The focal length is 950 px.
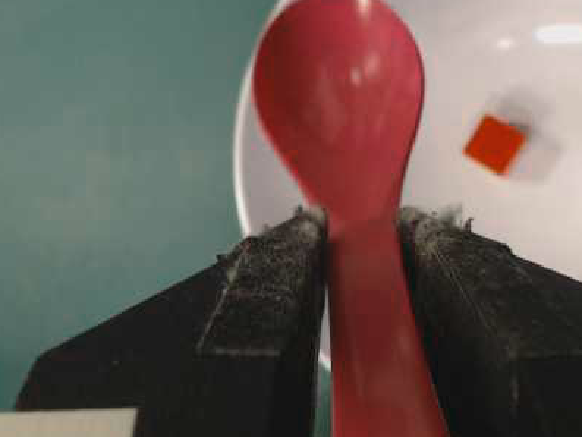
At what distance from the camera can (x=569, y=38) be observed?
275 mm

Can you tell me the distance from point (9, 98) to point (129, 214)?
0.07 meters

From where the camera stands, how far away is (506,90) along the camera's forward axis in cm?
28.3

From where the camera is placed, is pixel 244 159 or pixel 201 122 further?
pixel 201 122

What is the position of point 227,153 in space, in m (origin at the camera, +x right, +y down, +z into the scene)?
(-0.022, -0.023, 0.335)

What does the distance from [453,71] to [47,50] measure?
165 mm

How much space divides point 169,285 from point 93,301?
33 millimetres

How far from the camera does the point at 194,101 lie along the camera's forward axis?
0.34m

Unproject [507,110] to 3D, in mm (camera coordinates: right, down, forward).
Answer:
(65, -32, 283)

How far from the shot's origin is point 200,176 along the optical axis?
1.114 feet

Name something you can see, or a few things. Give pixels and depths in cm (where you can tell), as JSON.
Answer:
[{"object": "red block", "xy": [494, 142], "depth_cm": 27.1}, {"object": "spoon", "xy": [340, 93]}]

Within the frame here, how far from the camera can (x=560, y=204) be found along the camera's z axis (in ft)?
0.91

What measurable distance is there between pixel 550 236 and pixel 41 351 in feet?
0.65

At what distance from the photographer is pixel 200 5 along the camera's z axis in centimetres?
34.1

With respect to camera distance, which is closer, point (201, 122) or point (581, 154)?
point (581, 154)

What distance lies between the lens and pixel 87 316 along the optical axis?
0.36m

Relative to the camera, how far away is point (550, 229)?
278 mm
